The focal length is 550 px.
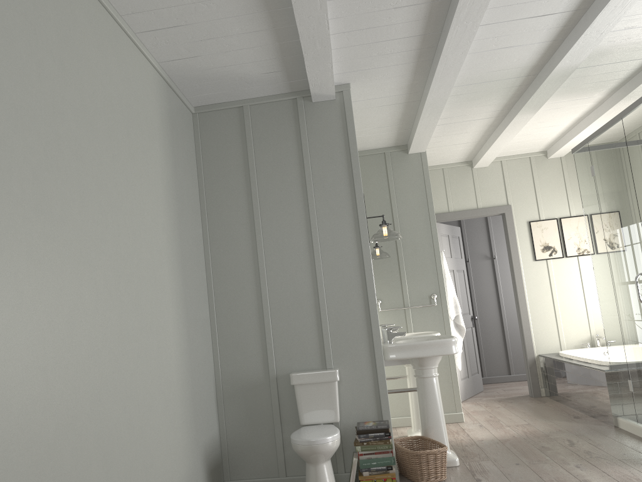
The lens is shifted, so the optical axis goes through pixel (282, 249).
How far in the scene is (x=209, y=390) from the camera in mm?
3732

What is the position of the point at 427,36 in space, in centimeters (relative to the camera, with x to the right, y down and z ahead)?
(90, -131, 341)

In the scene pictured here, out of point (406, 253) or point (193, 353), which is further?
point (406, 253)

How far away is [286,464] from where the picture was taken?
149 inches

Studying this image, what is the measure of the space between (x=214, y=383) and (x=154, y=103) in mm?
1907

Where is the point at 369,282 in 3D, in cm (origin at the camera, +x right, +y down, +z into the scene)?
(60, 23, 383)

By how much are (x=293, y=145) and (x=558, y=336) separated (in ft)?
13.6

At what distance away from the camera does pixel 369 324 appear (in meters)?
3.81

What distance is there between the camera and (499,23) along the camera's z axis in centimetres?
335

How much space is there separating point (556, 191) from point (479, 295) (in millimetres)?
1867

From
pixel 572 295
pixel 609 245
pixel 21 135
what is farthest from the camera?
pixel 572 295

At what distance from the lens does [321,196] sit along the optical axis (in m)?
3.95

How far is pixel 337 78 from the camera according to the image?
390 centimetres

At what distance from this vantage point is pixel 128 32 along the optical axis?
116 inches

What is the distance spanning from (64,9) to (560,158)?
5887 millimetres

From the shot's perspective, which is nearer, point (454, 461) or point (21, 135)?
point (21, 135)

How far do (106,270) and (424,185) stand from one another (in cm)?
398

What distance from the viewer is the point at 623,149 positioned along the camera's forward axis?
397 cm

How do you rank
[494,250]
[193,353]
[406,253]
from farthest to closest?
[494,250], [406,253], [193,353]

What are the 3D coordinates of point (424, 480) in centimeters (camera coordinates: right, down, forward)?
(92, 150, 360)

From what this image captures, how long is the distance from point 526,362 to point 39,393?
19.0 feet

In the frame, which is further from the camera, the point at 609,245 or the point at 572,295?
the point at 572,295

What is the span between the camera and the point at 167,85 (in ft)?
11.8
